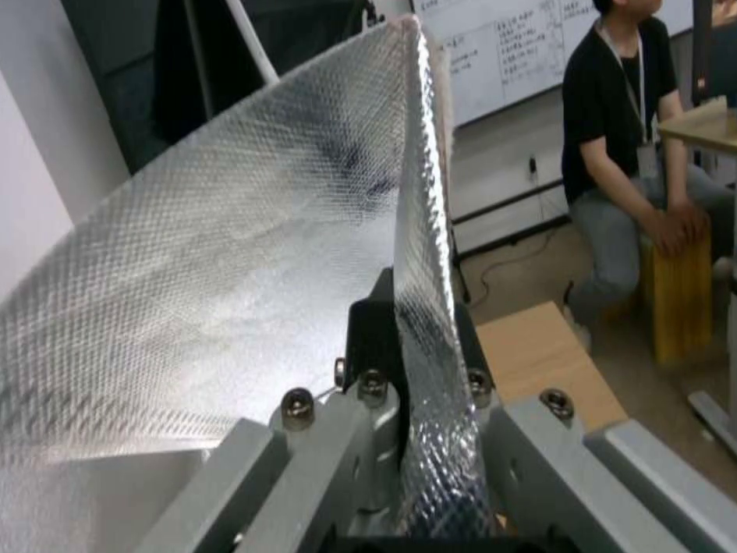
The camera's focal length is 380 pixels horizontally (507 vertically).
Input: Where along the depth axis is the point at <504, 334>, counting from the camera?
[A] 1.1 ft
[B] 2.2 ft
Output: B
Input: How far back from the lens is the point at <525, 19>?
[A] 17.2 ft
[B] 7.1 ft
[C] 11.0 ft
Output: B
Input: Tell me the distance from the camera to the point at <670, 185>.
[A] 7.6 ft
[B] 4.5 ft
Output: B
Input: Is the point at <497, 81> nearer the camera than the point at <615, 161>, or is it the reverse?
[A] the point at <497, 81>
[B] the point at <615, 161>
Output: B
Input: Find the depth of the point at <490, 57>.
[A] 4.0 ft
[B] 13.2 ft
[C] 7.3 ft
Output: C
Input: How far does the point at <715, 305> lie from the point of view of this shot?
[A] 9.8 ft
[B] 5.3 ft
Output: B
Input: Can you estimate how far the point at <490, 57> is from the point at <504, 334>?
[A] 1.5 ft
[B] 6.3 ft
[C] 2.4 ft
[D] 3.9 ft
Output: B
